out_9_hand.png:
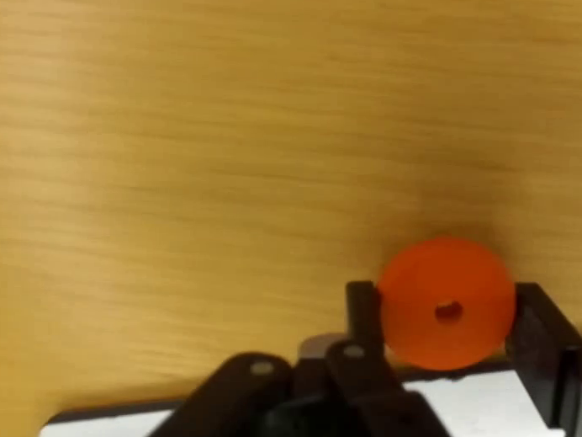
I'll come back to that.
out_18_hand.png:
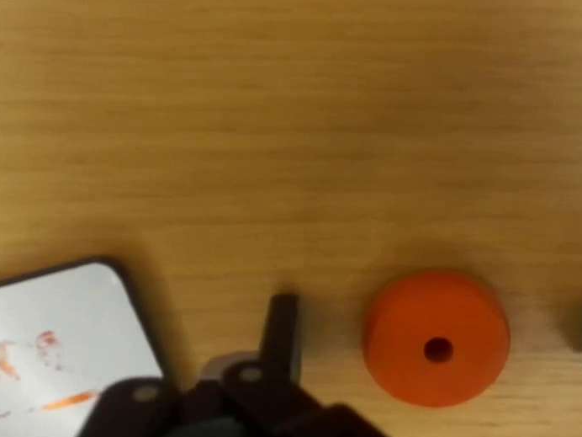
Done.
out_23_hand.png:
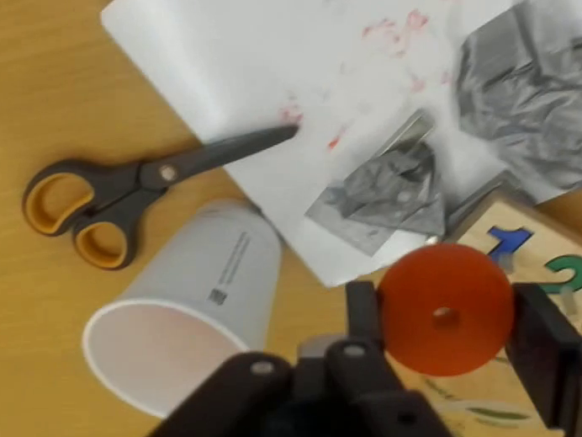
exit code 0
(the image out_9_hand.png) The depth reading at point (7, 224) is 19.5 cm.
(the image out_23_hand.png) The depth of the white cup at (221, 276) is 30.5 cm.
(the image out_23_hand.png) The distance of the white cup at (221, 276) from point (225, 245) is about 2.7 cm.
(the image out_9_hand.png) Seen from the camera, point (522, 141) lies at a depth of 16.3 cm.
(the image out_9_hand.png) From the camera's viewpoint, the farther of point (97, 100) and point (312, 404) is point (97, 100).
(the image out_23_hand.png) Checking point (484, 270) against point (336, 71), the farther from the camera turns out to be point (336, 71).
